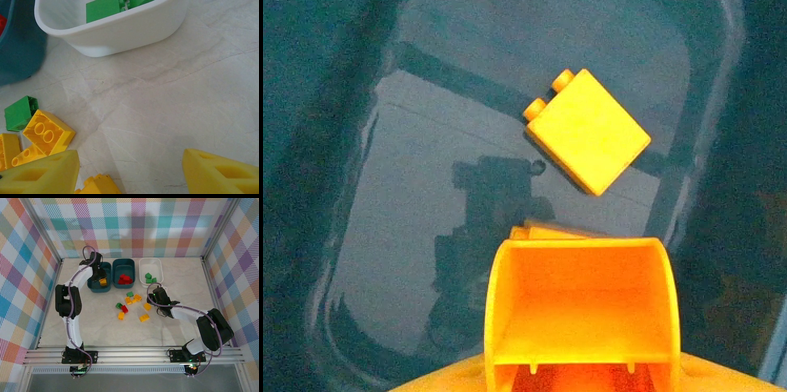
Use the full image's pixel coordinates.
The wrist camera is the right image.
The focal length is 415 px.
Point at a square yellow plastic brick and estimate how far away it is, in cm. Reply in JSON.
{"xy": [588, 133], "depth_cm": 15.7}
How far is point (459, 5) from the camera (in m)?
0.161
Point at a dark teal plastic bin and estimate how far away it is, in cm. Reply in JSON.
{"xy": [396, 197], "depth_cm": 16.3}
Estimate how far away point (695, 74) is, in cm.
18.3
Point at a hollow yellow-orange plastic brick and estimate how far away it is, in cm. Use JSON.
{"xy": [581, 302], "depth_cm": 9.0}
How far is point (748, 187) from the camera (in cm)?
15.9
